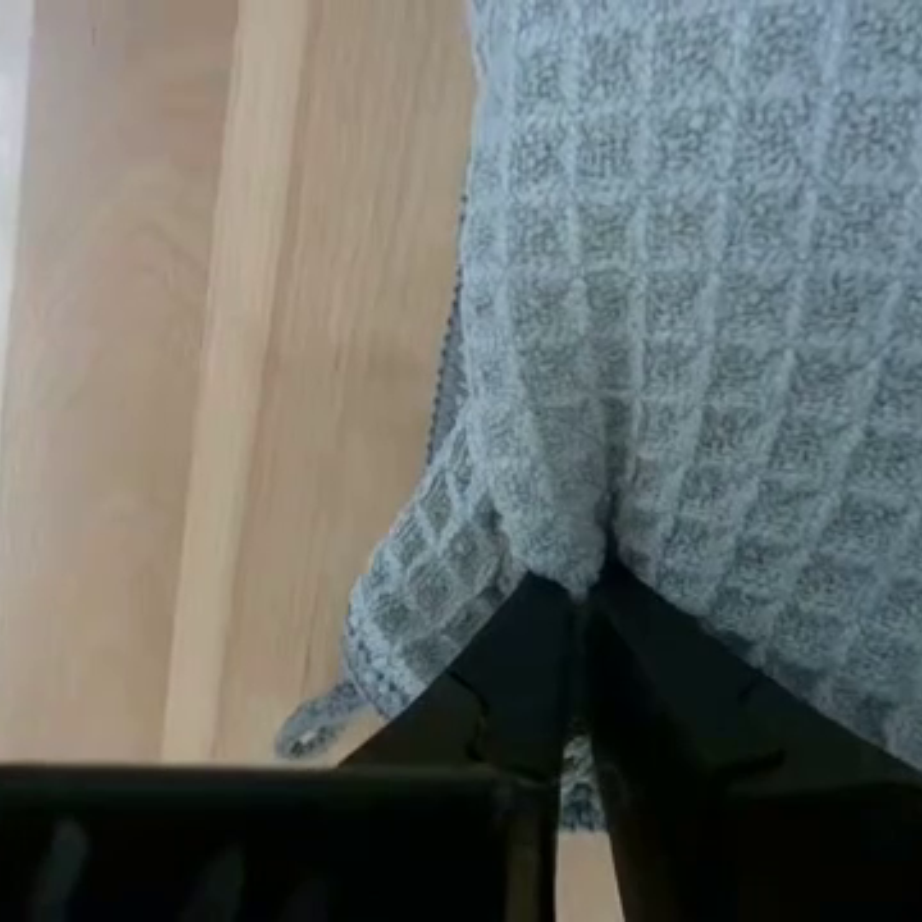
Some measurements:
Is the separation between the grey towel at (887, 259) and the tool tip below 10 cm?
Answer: yes
